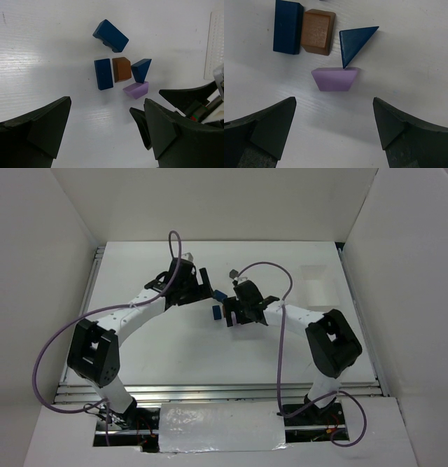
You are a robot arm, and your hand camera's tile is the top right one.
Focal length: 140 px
**Question:** Is the gripper pointing at the blue bar at (287, 26) tightly enough, meaning within 50 mm?
**Answer:** No

**Question:** How far to the left or right of where the gripper is pointing is the brown-orange block at (316, 31) (mm)?
**Answer:** 20 mm left

**Question:** What is the forward (approach-axis) distance from the jaw tips to the lavender trapezoid at (334, 79) (mm)?
**Answer:** ~20 mm

**Question:** Can you confirm the jaws are lined up with the lavender trapezoid at (334, 79) to within 30 mm?
**Answer:** Yes

**Question:** how far ahead along the gripper direction is the brown-orange block at (316, 31)
Use mm.
**Answer:** ~57 mm

**Question:** How far must the end effector move forward until its tips are level with the blue bar at (287, 26) (mm)?
**Answer:** ~72 mm

